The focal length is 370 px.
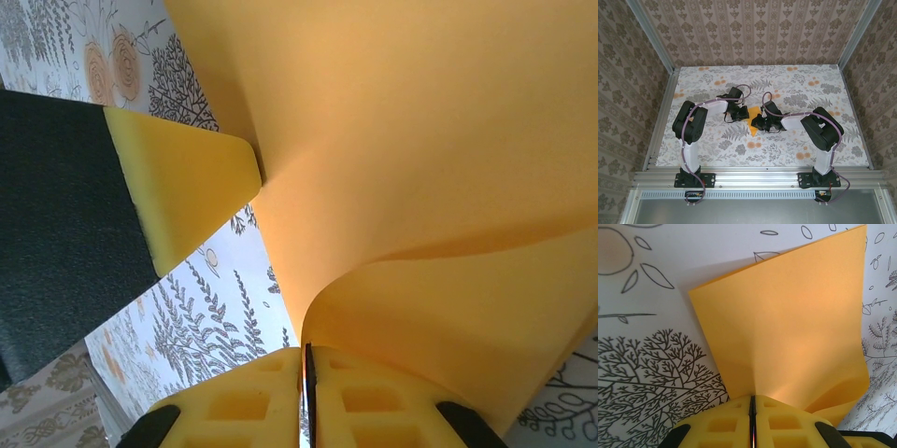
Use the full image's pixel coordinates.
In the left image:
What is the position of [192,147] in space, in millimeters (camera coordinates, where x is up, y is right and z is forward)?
(17, -25, 82)

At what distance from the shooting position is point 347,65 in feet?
0.24

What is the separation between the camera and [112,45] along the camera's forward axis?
0.16 metres

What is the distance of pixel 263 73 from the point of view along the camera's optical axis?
0.09 m

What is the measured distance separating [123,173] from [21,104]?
0.02m

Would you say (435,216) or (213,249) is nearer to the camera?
(435,216)

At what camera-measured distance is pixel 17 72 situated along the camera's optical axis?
13.45 inches

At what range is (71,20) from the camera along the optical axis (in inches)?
7.45

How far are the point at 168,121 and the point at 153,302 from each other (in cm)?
16.7

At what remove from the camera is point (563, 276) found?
0.05 m

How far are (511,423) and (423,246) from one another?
3.6 cm

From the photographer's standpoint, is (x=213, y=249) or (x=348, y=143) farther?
(x=213, y=249)

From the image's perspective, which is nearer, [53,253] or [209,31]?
[53,253]

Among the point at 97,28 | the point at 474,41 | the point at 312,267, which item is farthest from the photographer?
the point at 97,28

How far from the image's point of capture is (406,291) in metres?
0.07

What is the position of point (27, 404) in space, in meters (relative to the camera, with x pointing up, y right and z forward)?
(-0.278, -0.421, 0.555)

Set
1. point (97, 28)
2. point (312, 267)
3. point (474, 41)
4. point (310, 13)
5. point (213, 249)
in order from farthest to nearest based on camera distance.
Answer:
1. point (97, 28)
2. point (213, 249)
3. point (312, 267)
4. point (310, 13)
5. point (474, 41)

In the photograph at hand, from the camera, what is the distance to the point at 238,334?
0.14m

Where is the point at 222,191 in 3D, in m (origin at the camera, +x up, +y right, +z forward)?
(0.008, -0.019, 0.089)

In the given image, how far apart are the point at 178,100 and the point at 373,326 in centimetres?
10.1

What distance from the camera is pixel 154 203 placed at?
0.07 metres

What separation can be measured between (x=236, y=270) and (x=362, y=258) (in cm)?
5.9
